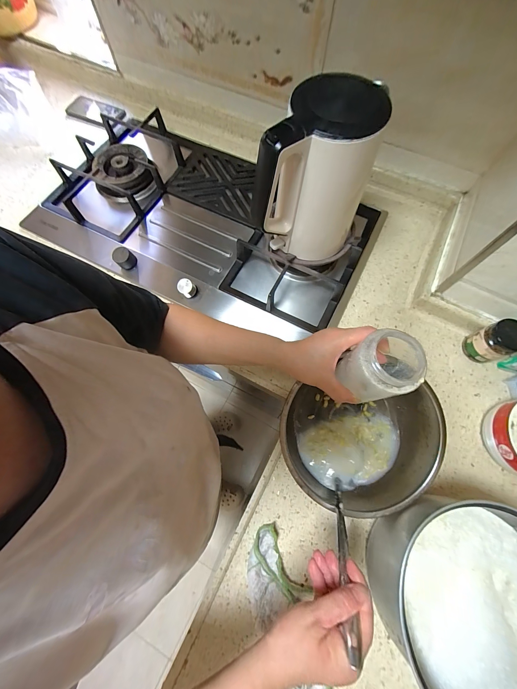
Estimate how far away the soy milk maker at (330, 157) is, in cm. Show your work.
Opposite edges: (348, 73), (285, 253)
Physical size ≈ 30.8 cm
Apparent size = √((348 − 285)² + (253 − 73)²) = 191 px
Focal length ≈ 270 px
Depth = focal length × physical size ÷ apparent size = 270 × 30.8 ÷ 191 = 43.5 cm
